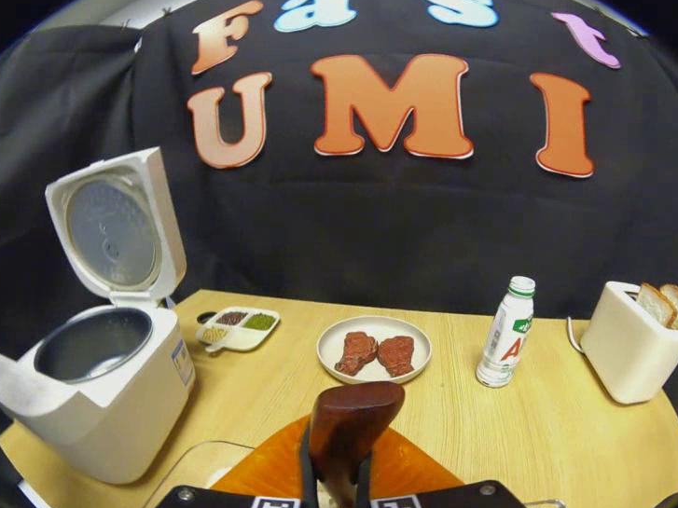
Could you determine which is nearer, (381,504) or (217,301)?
(381,504)

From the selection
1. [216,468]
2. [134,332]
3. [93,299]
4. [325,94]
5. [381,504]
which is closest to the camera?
[381,504]

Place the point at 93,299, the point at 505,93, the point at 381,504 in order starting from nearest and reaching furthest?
the point at 381,504 < the point at 505,93 < the point at 93,299

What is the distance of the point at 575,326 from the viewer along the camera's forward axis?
20.78 inches

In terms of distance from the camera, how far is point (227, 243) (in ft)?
2.938

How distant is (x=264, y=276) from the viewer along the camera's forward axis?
88.8 cm

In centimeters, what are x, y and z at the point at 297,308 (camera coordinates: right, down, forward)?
(-10.7, 15.8, 74.8)

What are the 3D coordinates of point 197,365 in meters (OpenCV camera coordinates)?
(-0.276, 0.240, 0.497)

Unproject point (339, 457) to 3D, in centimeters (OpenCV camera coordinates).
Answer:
(0.1, 7.9, 8.2)

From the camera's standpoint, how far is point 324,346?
53.7 cm

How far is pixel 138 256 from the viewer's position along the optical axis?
374 millimetres

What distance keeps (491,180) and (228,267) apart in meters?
0.805

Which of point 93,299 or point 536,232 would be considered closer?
point 536,232

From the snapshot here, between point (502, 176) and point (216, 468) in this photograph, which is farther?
point (502, 176)

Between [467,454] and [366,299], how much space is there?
0.558m

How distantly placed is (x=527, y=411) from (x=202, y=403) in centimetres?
51.0

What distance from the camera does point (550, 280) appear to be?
61.6cm

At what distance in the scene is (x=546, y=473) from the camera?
198 mm

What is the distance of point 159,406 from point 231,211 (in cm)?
67.4

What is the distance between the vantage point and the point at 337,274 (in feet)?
2.642

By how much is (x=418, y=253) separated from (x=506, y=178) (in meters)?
0.300

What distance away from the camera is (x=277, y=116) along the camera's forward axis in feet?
2.286

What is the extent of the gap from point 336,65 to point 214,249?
71.8 centimetres
